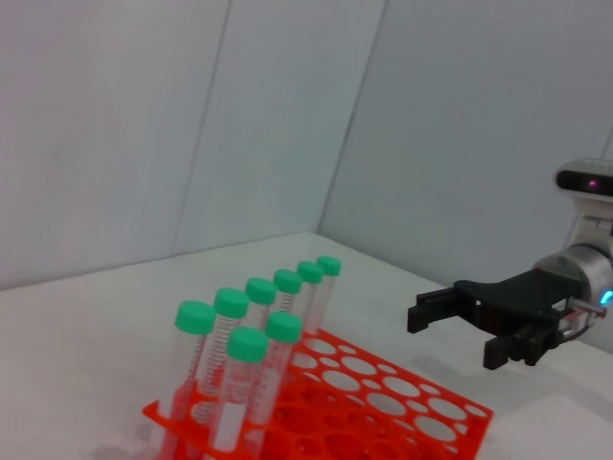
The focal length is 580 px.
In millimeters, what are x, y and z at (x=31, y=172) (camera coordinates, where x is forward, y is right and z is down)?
(518, -236, -53)

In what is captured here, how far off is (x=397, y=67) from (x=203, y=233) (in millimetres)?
440

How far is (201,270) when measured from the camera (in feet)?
2.334

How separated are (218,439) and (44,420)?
0.141 metres

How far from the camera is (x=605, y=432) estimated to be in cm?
60.0

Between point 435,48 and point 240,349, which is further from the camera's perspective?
point 435,48

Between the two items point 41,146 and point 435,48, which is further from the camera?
point 435,48

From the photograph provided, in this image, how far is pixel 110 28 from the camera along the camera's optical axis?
0.531 meters

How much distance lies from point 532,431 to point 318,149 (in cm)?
54.0

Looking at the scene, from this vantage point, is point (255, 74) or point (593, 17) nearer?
point (255, 74)

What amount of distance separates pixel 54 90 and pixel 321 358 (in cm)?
32.3

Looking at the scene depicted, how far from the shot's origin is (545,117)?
0.867 metres

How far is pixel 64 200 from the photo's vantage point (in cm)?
56.0

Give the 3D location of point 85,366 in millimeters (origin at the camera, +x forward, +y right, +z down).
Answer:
(455, -166, 104)

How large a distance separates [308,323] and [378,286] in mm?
392

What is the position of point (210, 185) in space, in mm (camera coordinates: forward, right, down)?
(740, -114, -60)

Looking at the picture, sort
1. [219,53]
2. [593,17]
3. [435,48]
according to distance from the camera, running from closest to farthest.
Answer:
1. [219,53]
2. [593,17]
3. [435,48]

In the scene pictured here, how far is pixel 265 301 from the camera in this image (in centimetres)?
38.1

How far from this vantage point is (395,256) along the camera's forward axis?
995 millimetres

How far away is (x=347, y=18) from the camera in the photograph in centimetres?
87.2

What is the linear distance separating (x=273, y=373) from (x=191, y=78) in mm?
403

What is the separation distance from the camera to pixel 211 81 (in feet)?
2.197

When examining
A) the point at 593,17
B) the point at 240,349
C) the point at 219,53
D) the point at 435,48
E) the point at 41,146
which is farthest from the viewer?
the point at 435,48
